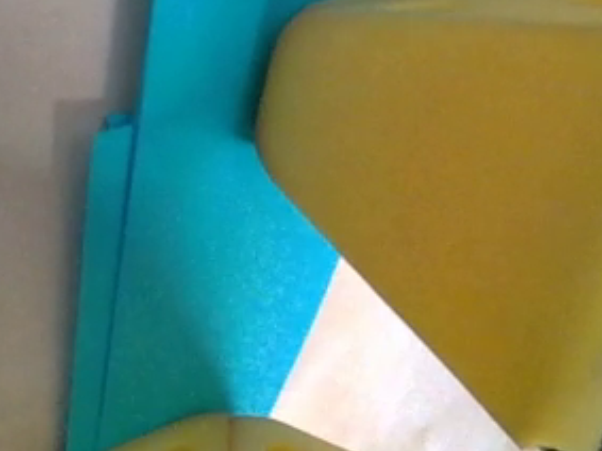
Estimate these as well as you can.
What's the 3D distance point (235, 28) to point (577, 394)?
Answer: A straight line from point (235, 28) to point (577, 394) would be 4.0 centimeters long.
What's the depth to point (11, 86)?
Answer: Point (11, 86) has a depth from the camera of 6.1 centimeters.
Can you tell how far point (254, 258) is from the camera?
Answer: The camera sees point (254, 258) at a depth of 8.7 centimeters.
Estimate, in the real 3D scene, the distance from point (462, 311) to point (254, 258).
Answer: The Euclidean distance from point (462, 311) to point (254, 258) measures 2.7 centimeters.
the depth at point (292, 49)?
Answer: In this image, the depth of point (292, 49) is roughly 7.4 centimeters.
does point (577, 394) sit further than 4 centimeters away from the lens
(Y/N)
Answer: Y.
